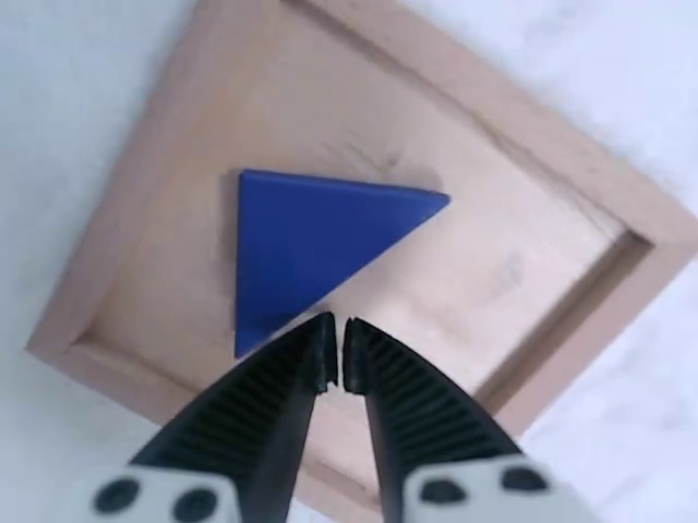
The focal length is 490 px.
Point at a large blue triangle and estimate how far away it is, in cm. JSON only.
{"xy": [311, 245], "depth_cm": 12.8}
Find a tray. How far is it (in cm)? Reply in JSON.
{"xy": [567, 185], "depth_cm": 12.9}
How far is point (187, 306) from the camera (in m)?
0.146
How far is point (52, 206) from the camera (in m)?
0.140
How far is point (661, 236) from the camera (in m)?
0.125
